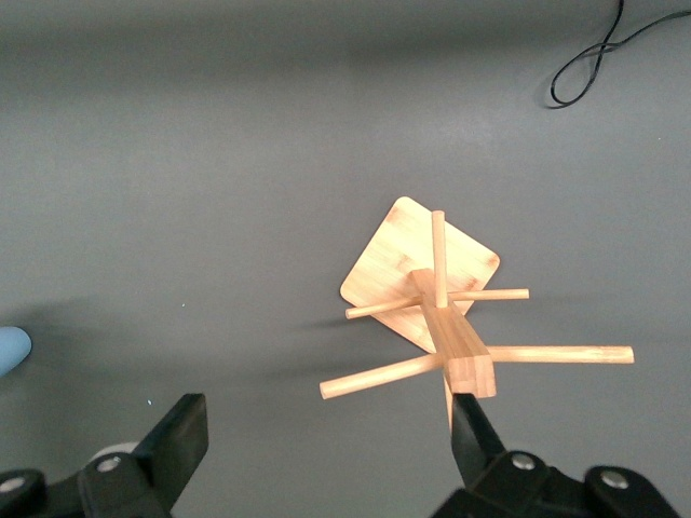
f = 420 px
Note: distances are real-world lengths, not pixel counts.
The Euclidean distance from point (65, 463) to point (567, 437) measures 75.5 cm.
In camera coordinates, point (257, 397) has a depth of 61.0 cm.
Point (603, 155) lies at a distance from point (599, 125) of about 3.9 cm.
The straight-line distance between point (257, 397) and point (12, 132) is 51.8 cm.
